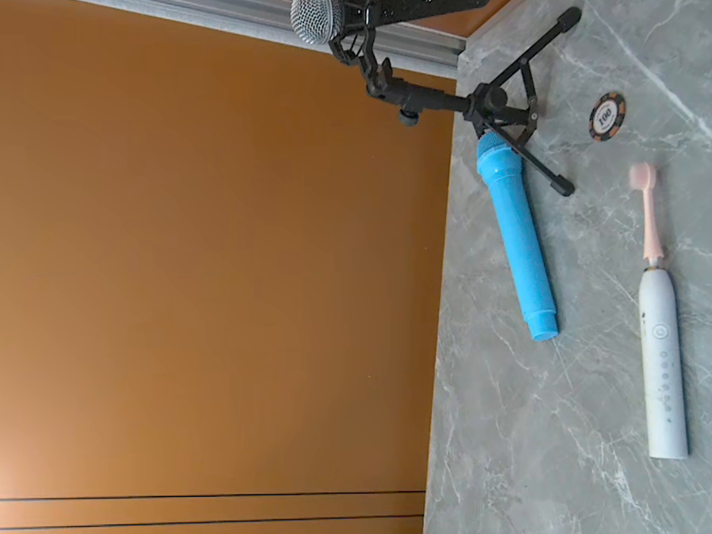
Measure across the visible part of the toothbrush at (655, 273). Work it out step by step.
Actual span ≈ 21.5 cm
Opposite edges: (648, 163), (669, 458)
Span in the image = √((669 − 648)² + (458 − 163)²) = 296 px
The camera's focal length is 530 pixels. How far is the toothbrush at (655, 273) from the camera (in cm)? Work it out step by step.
Depth = focal length × actual span ÷ span in the image = 530 × 21.5 ÷ 296 = 38.5 cm
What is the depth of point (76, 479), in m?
0.707
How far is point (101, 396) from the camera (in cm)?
71.0
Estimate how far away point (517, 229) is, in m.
0.565
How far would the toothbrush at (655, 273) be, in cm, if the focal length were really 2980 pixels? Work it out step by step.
Depth = focal length × actual span ÷ span in the image = 2980 × 21.5 ÷ 296 = 216.5 cm
